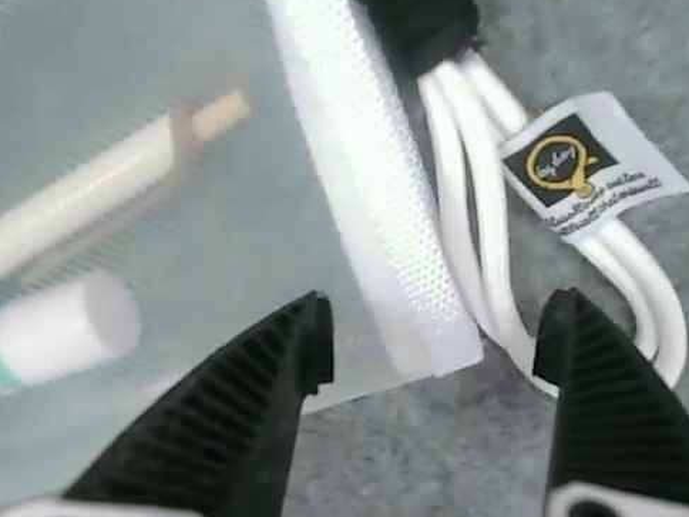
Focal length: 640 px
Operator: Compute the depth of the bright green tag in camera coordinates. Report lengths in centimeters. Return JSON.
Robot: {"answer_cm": null}
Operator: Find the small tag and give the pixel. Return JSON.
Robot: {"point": [587, 168]}
